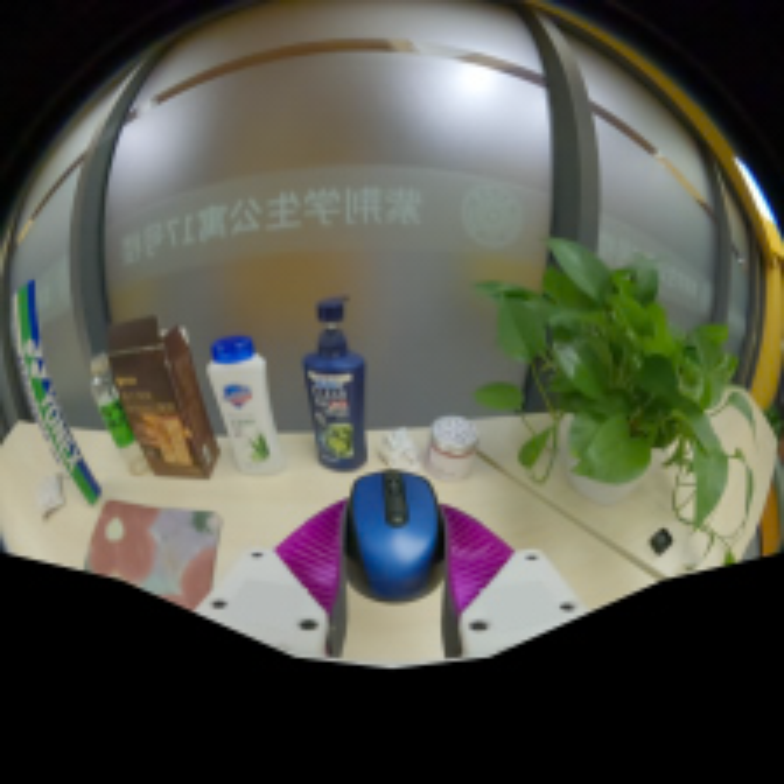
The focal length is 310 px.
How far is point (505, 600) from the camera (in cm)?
6.9
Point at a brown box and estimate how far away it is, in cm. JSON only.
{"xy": [152, 372], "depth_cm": 29.7}
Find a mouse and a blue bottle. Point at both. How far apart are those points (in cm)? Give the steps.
Mouse: at (393, 519), depth ≈ 11.4 cm
Blue bottle: at (334, 376), depth ≈ 35.8 cm
Offset in the image plane ≈ 9.7 cm
Depth offset = 35.8 - 11.4 = 24.4 cm
Straight-line distance = √(offset in the image plane² + depth offset²) = √(9.7² + 24.4²) = 26.3 cm
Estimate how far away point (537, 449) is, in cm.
27.8
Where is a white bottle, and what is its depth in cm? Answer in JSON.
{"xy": [239, 372], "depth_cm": 33.6}
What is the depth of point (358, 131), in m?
0.36
